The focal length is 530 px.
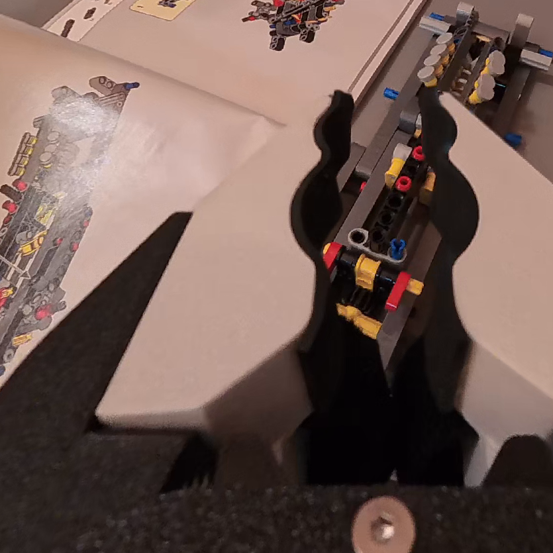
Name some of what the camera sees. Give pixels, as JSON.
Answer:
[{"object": "long lego chassis", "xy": [418, 165]}]

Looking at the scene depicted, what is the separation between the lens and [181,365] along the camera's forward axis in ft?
0.254

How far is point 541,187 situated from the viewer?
3.62 inches

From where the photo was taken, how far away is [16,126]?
0.863 ft

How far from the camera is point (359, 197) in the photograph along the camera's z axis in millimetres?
213

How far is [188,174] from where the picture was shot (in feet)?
0.800

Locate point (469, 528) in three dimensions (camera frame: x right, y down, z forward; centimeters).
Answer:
(1.9, 2.3, 5.3)

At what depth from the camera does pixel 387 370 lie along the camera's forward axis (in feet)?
0.662

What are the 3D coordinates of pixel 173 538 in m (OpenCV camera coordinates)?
(-0.008, 0.023, 0.059)

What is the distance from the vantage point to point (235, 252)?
0.091 meters

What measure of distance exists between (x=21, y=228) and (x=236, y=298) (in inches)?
7.72

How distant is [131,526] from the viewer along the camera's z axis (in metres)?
0.060
